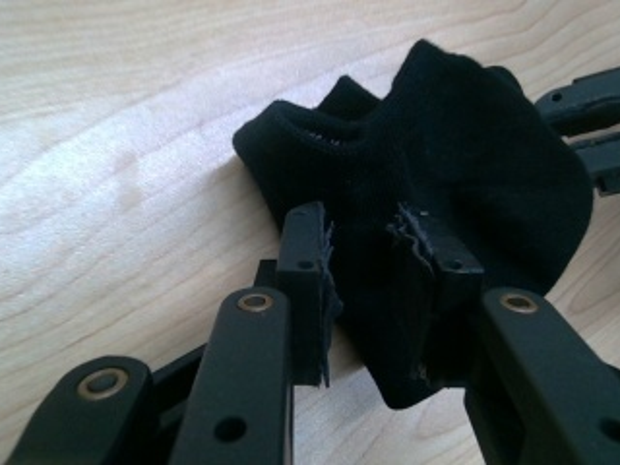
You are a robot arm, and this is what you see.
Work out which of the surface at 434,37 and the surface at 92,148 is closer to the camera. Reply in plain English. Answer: In the comparison between the surface at 434,37 and the surface at 92,148, the closer to the camera is the surface at 92,148.
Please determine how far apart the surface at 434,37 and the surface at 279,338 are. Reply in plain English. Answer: Straight-line distance, the surface at 434,37 to the surface at 279,338: 145mm.
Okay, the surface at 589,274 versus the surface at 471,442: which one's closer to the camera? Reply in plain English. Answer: Looking at the surface at 589,274 and the surface at 471,442, the camera sits closer to the surface at 471,442.
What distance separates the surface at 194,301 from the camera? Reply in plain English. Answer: The distance between the lens and the surface at 194,301 is 116mm.
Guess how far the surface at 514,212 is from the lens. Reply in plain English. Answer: The range from the camera to the surface at 514,212 is 106mm.
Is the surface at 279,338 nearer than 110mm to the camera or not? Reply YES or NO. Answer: YES
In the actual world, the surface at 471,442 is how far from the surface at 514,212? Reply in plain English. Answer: The distance of the surface at 471,442 from the surface at 514,212 is about 89mm.
